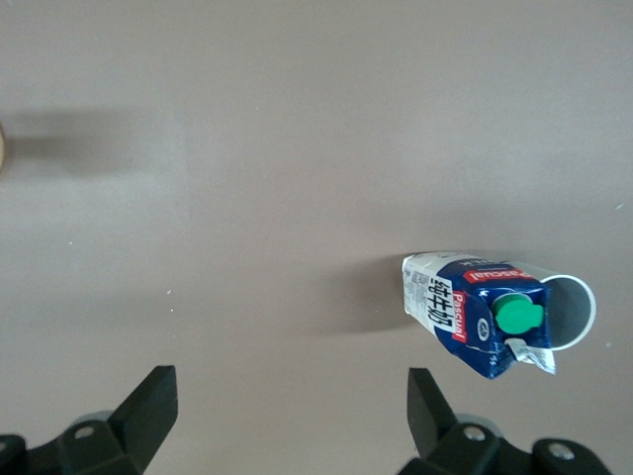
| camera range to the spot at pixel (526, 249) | 49.7 centimetres |
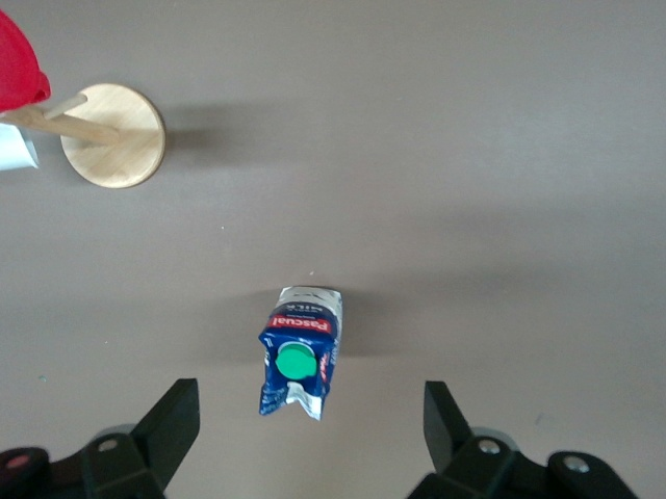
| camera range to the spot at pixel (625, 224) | 52.7 centimetres |
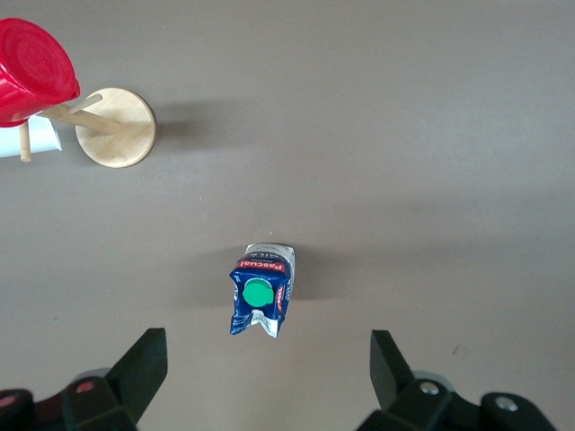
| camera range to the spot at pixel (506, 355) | 61.1 centimetres |
